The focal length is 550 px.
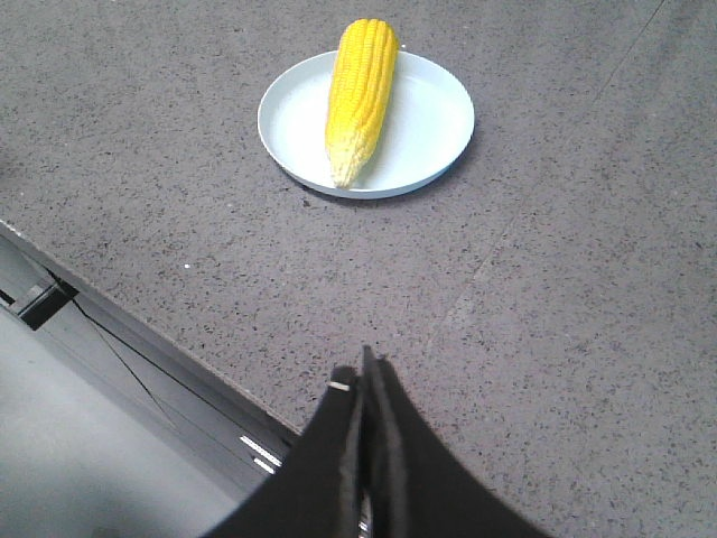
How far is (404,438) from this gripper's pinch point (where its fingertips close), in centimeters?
3.4

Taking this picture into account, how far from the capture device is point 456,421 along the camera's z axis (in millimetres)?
331

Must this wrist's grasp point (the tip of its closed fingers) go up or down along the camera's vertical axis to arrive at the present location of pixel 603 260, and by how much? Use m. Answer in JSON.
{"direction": "up", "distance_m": 0.029}

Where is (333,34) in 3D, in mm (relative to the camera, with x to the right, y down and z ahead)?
(-23, -231, 577)

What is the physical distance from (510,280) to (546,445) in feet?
0.376

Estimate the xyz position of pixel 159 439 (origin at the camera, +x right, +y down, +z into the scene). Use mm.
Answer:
(-365, 344, 1039)

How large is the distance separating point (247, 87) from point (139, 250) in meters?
0.201

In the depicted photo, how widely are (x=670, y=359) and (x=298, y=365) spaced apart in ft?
0.776

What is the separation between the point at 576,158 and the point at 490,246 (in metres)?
0.124

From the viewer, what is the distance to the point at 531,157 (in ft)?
1.520

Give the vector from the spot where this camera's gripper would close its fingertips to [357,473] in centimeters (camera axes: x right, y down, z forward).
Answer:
(-0.3, -0.1, -3.7)

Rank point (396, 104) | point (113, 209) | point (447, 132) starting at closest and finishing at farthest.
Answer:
point (113, 209), point (447, 132), point (396, 104)

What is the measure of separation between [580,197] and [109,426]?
96.8 centimetres

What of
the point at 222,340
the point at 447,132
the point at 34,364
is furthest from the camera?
the point at 34,364

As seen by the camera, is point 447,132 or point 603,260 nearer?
point 603,260

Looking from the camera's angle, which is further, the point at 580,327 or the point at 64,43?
the point at 64,43

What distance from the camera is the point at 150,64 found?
549 mm

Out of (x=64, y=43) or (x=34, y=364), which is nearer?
(x=64, y=43)

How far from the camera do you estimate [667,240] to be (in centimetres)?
41.0

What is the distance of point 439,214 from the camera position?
428mm

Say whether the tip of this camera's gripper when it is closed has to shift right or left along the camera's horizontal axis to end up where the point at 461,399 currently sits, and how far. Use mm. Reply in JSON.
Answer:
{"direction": "right", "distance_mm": 62}

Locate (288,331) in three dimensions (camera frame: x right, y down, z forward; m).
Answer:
(-0.045, 0.050, 0.370)

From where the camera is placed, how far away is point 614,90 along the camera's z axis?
20.26 inches

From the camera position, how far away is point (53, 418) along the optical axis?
3.504 ft

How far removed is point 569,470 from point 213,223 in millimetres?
295

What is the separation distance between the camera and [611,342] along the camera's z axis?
0.361 metres

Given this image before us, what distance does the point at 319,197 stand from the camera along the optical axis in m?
0.440
